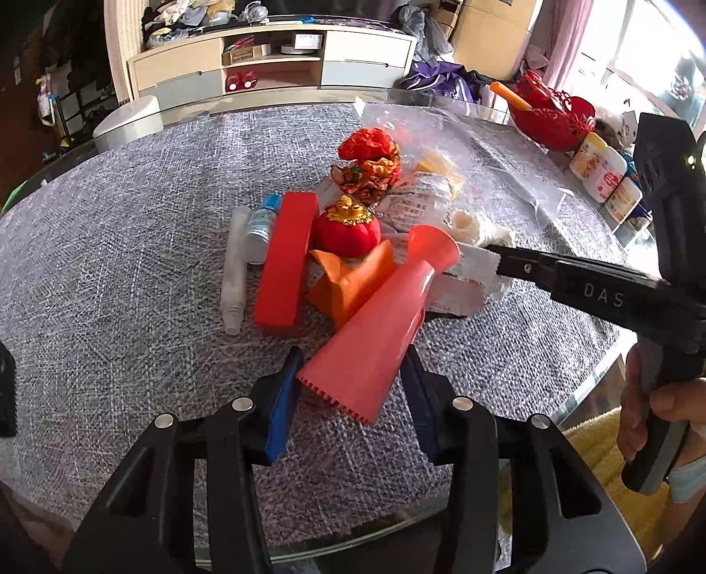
**Question:** Please report the distance between the lens and pixel (424,199).
A: 15.2 centimetres
B: 30.2 centimetres
C: 21.5 centimetres
D: 42.5 centimetres
**Answer:** A: 15.2 centimetres

**Question:** Distance between pixel (313,404) and pixel (424,199) please
A: 23.1 centimetres
B: 6.9 centimetres
C: 3.8 centimetres
D: 12.7 centimetres
**Answer:** D: 12.7 centimetres

**Question:** Looking at this photo, what's the depth of pixel (360,264)?
A: 3.3 centimetres
B: 6.1 centimetres
C: 11.2 centimetres
**Answer:** C: 11.2 centimetres

**Question:** What's farther from the viewpoint: pixel (342,398) or pixel (313,404)?
A: pixel (313,404)
B: pixel (342,398)
**Answer:** A: pixel (313,404)

**Question:** In this picture, how far from the camera is pixel (337,106)?
A: 45.8 centimetres
B: 70.6 centimetres
C: 29.8 centimetres
D: 19.3 centimetres
**Answer:** C: 29.8 centimetres

**Question:** What is the distance between the camera and pixel (342,500)?
A: 9.1 centimetres
B: 4.4 centimetres
**Answer:** A: 9.1 centimetres

